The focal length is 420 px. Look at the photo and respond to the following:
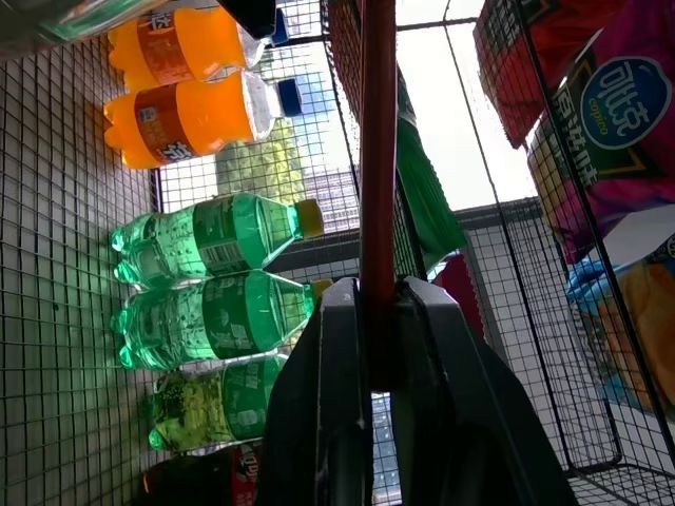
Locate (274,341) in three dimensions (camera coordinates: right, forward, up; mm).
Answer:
(-41, 294, -62)

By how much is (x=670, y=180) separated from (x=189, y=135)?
1.027 ft

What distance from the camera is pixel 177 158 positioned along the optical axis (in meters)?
0.335

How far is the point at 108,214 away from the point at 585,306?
0.375 metres

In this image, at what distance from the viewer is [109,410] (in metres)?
0.270

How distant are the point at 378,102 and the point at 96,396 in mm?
267

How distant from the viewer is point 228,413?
0.296 m

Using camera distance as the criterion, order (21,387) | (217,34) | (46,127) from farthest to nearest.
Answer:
1. (217,34)
2. (46,127)
3. (21,387)

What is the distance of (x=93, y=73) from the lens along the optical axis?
0.328 m

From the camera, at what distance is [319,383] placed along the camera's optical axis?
63 mm

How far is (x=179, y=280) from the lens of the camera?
317 mm

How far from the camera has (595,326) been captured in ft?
1.003

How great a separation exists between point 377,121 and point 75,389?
0.811 feet

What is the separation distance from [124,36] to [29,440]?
1.024ft

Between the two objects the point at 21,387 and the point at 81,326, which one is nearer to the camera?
the point at 21,387

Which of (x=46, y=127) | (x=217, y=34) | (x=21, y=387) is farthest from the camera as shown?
(x=217, y=34)

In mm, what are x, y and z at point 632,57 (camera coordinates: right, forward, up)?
(169, 232, 111)

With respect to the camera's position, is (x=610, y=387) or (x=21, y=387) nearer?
(x=21, y=387)

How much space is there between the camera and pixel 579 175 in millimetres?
277

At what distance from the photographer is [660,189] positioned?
0.235 metres

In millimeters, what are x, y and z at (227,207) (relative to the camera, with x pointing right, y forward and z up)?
(-77, 306, 34)

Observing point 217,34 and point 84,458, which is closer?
point 84,458
